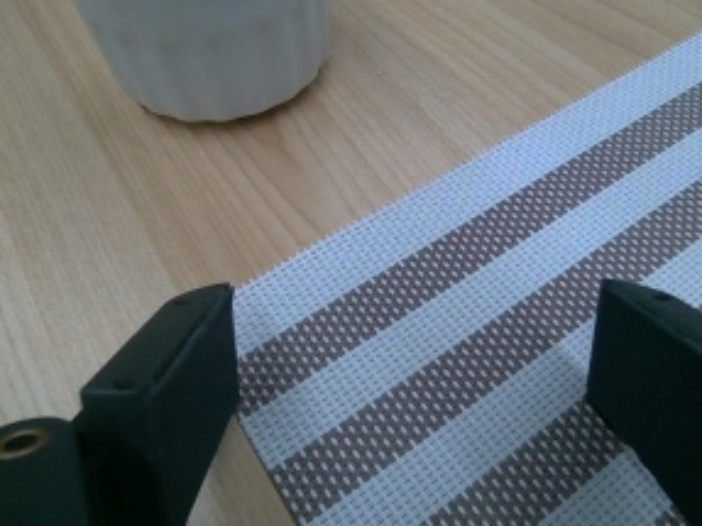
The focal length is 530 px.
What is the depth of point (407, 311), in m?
0.114
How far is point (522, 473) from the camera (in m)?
0.097
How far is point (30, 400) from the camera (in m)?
0.105
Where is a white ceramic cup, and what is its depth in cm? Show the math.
Location: (211, 47)
Edge pixels: (103, 52), (326, 52)
Apparent size = 326 - 103 = 223 px
True size ≈ 5.5 cm
Distance = focal length * true size / apparent size = 530 * 5.5 / 223 = 13.1 cm
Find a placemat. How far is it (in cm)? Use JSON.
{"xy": [695, 187], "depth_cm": 13.1}
